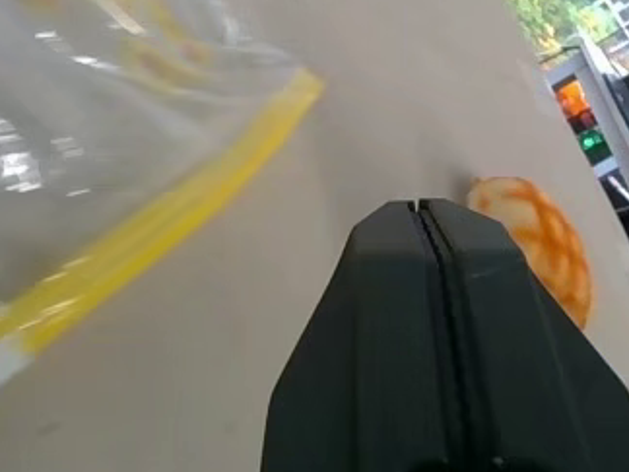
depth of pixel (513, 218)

roughly 37.1 centimetres

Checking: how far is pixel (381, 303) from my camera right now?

roughly 7.0 centimetres

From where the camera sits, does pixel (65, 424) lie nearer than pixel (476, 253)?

no

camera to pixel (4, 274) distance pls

roughly 15.0 centimetres

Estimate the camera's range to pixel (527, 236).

roughly 37.1 centimetres

